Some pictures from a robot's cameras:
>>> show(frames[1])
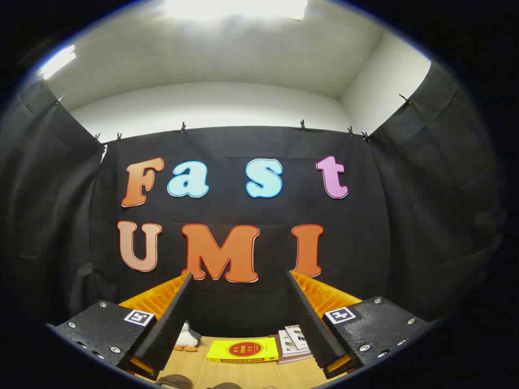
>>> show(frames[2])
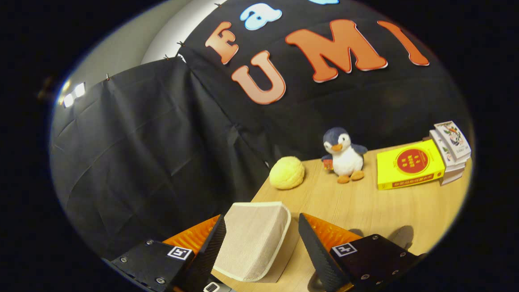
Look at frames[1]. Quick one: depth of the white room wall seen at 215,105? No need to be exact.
about 1.9 metres
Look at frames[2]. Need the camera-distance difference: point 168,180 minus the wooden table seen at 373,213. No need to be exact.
about 0.4 metres
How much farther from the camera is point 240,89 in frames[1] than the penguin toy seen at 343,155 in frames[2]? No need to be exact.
1.6 metres
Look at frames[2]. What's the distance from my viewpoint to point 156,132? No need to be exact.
about 0.8 metres
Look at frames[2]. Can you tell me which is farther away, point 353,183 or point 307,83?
point 307,83
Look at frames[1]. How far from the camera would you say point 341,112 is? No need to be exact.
about 2.3 metres
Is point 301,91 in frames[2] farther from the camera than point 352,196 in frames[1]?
nope
